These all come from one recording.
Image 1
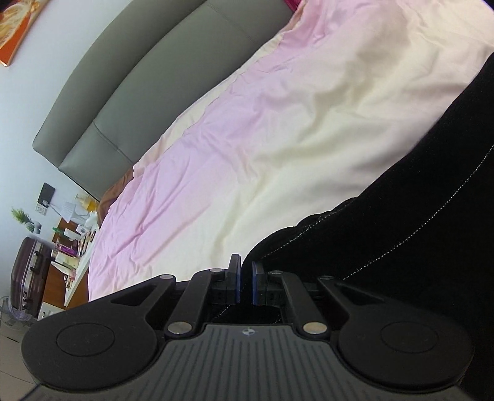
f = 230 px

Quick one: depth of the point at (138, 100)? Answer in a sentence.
Measured from the camera, the point at (138, 100) is 67.7 cm away.
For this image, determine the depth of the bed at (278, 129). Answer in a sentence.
The photo places the bed at (278, 129) at a depth of 29.5 cm.
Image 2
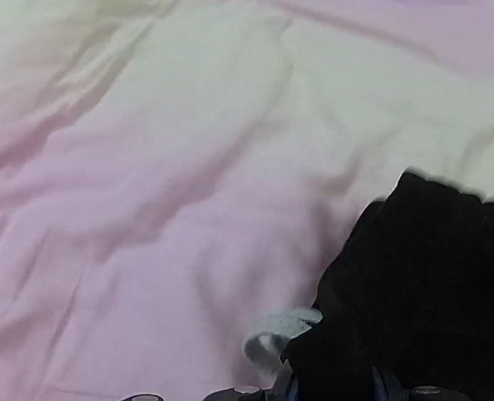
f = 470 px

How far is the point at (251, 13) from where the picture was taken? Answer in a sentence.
The range from the camera to the point at (251, 13) is 38.0 cm.
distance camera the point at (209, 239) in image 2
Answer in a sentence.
The point at (209, 239) in image 2 is at a depth of 24.6 cm.
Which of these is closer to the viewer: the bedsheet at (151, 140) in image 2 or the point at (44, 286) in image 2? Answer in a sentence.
In the comparison between the bedsheet at (151, 140) in image 2 and the point at (44, 286) in image 2, the closer to the camera is the point at (44, 286) in image 2.
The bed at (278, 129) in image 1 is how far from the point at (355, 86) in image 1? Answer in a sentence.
Measured in 3D, the distance from the point at (355, 86) in image 1 to the bed at (278, 129) in image 1 is 12.3 cm.
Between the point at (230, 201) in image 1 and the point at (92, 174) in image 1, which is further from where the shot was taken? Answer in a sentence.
Between the point at (230, 201) in image 1 and the point at (92, 174) in image 1, the one that lies farther from the camera is the point at (92, 174) in image 1.
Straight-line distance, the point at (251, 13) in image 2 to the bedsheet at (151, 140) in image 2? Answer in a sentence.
In the real scene, the point at (251, 13) in image 2 and the bedsheet at (151, 140) in image 2 are separated by 17.0 cm, point to point.
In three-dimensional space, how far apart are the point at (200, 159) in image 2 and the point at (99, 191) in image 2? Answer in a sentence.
The actual distance between the point at (200, 159) in image 2 and the point at (99, 191) in image 2 is close to 6.5 cm.
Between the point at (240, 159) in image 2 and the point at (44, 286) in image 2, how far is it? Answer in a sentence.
The vector from the point at (44, 286) in image 2 to the point at (240, 159) in image 2 has a length of 13.8 cm.
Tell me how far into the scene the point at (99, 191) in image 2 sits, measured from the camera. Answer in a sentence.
The camera depth at the point at (99, 191) in image 2 is 25.7 cm.
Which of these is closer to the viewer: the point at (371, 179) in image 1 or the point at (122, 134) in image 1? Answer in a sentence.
When the point at (371, 179) in image 1 and the point at (122, 134) in image 1 are compared by distance to the camera, the closer is the point at (371, 179) in image 1.
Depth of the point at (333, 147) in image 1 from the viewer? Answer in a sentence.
Along the camera's viewing axis, the point at (333, 147) in image 1 is 23.7 cm out.
